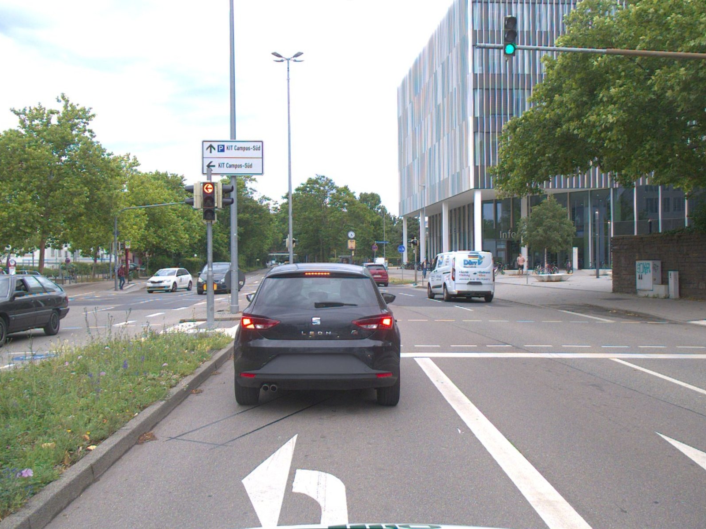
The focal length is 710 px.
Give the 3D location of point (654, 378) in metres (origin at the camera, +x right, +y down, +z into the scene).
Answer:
(3.93, 1.42, 9.33)

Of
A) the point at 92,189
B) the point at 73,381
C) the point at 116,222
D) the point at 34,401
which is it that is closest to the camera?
the point at 34,401

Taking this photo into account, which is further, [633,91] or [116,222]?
[116,222]

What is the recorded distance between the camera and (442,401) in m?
7.70

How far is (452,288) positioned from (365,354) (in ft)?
71.9

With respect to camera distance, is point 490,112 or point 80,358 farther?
point 490,112

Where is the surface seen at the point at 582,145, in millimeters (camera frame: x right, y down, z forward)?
(8273, -4101, 25724)

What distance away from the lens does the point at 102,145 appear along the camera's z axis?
48.4 metres

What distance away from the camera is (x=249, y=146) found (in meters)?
20.1

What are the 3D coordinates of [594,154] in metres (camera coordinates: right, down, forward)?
(9.42, -4.09, 27.83)

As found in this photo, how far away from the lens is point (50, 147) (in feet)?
154

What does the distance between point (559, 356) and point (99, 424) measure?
7623 mm

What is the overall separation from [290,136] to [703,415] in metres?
41.2

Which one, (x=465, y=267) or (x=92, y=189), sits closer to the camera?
(x=465, y=267)

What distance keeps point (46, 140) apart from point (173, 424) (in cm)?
4617

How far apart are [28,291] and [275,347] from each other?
10.6 meters

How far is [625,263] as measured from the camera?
30.2 meters

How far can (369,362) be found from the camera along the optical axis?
270 inches

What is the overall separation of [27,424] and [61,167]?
152 feet

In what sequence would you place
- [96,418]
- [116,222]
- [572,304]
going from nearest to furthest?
[96,418]
[572,304]
[116,222]

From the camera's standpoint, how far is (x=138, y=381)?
25.7 feet

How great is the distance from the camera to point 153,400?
6831 mm

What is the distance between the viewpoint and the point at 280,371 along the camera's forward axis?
682 centimetres
